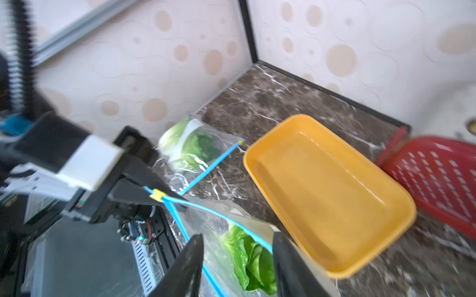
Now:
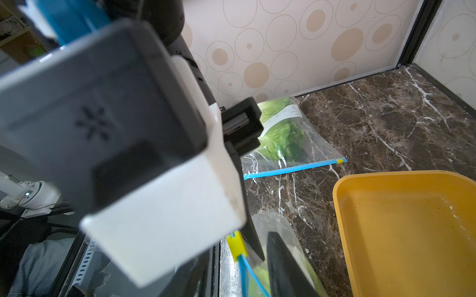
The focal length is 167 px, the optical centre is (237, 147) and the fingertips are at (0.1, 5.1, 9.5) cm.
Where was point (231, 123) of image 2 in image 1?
[124, 145]
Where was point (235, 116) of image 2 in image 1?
[123, 140]
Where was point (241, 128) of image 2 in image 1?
[133, 144]
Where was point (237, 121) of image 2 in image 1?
[127, 142]
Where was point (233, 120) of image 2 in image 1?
[124, 143]
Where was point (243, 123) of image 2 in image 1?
[131, 141]
